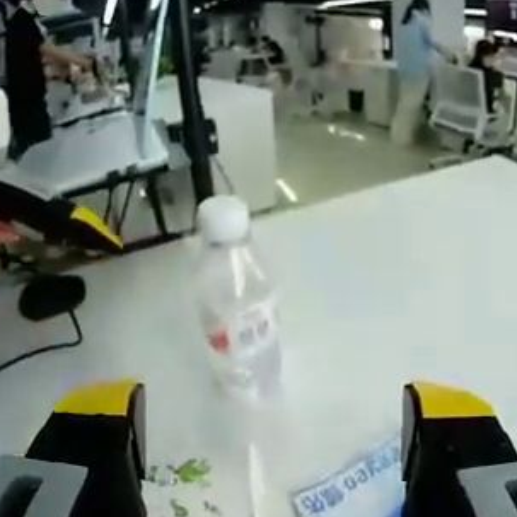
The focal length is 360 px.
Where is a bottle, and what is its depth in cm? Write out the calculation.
Pixel: (236, 296)
Endpoints: (196, 299), (273, 292)
Apparent span = √((273 − 196)² + (299 − 292)²) = 77 px
True span ≈ 5.3 cm
Depth = focal length × true span / apparent span = 360 × 5.3 / 77 = 24.8 cm
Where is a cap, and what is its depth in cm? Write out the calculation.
Pixel: (224, 214)
Endpoints: (198, 220), (248, 220)
Apparent span = 248 − 198 = 50 px
True span ≈ 3.1 cm
Depth = focal length × true span / apparent span = 360 × 3.1 / 50 = 22.3 cm
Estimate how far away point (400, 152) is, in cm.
319.3
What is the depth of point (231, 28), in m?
4.679
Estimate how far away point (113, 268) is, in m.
0.476
